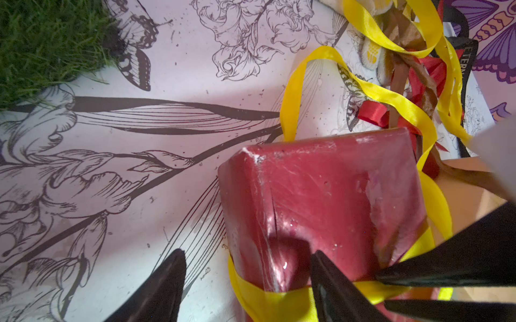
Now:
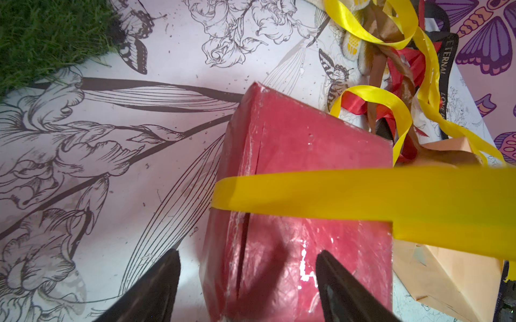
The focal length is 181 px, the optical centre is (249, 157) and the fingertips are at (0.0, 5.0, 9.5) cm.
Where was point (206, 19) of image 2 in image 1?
[217, 25]
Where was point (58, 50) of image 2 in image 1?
[44, 65]
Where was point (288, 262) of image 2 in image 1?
out of view
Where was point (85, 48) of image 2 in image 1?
[78, 63]
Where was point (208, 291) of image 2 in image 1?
out of view
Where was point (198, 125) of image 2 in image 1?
[209, 148]
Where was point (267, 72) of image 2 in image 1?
[283, 84]
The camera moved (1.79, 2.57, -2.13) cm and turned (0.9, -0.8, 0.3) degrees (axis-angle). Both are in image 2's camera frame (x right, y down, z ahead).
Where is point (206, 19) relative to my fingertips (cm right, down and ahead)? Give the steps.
Match in image 1: (217, 25)
Lens distortion: small
Corrected for the turn = (217, 25) rotated by (-0.9, 0.8, -0.3) degrees = (219, 30)
Disparity in x = 219 − 206 = 13 px
Pixels from centre = 219 − 249 = -30 px
Depth = (focal length × move right − pixels from centre × move ahead) / disparity = (181 × 1.79 − (-30) × (-2.13)) / 13 = (323.99 − 63.9) / 13 = 260.09 / 13 = 20.0 cm
Right of the camera ≈ -4.7 cm
Down from the camera ≈ -14.4 cm
From the fingertips = (right, down, depth) − fingertips = (-4.7, -14.4, 20.0) − (0.0, 5.0, 9.5) = (-4.7, -19.4, 10.5) cm
Between the fingers? no
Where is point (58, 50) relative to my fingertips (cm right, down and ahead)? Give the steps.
Match in image 1: (44, 65)
Lens distortion: small
Corrected for the turn = (44, 65) rotated by (-0.9, 0.8, -0.3) degrees = (51, 71)
Disparity in y = 71 − 50 = 21 px
Pixels from centre = 71 − 157 = -86 px
Depth = (focal length × move down − pixels from centre × move ahead) / disparity = (181 × 2.57 − (-86) × (-2.13)) / 21 = (465.17 − 183.18) / 21 = 281.99 / 21 = 13.4 cm
Right of the camera ≈ -14.2 cm
Down from the camera ≈ -7.5 cm
From the fingertips = (right, down, depth) − fingertips = (-14.2, -7.5, 13.4) − (0.0, 5.0, 9.5) = (-14.2, -12.5, 3.9) cm
Between the fingers? no
